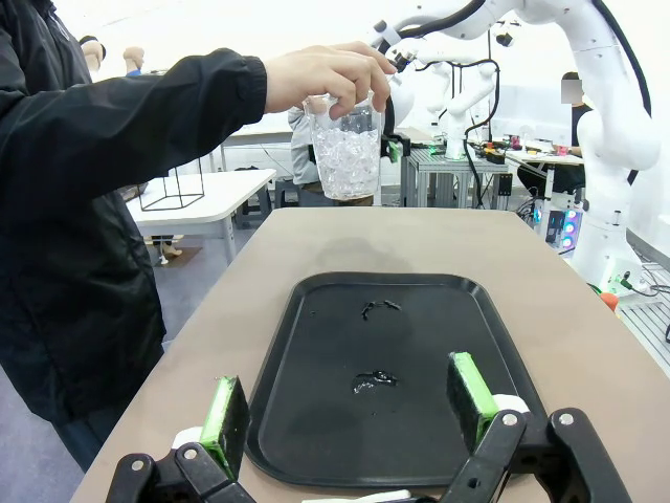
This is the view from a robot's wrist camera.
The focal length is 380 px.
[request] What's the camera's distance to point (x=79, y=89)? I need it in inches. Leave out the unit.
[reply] 10.3
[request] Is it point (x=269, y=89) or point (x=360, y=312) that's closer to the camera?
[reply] point (x=269, y=89)
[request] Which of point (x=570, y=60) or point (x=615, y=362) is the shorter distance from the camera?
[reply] point (x=615, y=362)
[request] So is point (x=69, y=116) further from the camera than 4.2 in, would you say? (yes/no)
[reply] yes
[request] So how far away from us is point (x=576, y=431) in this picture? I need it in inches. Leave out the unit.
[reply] 3.2
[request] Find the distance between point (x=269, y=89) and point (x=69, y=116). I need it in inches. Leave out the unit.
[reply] 7.1
